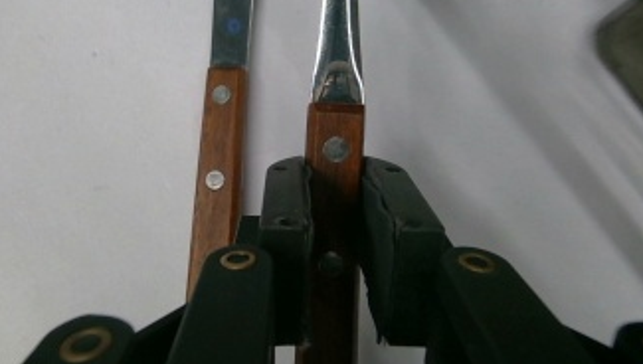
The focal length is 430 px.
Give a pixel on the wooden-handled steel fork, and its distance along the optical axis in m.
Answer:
[337, 72], 0.082 m

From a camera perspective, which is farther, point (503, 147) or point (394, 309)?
point (503, 147)

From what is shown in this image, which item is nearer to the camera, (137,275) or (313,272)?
(313,272)

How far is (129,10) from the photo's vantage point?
14.5cm

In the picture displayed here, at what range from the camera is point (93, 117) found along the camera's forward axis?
143mm

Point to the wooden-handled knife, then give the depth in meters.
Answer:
(218,151), 0.130 meters

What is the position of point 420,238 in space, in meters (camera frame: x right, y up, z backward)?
(0.015, -0.009, -0.070)

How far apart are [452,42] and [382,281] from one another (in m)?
0.093

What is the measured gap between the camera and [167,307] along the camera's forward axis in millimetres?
137

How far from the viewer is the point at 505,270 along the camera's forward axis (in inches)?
2.63

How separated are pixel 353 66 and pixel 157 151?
85 millimetres

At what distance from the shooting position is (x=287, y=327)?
7.4 centimetres

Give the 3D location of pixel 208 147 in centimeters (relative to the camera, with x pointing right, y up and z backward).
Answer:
(-3.5, 1.1, -13.0)

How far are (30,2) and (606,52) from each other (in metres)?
0.195

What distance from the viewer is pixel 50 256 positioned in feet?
0.458

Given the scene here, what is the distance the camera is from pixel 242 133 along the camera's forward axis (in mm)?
134

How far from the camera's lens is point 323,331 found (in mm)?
86

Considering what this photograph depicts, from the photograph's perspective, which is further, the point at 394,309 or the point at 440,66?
the point at 440,66
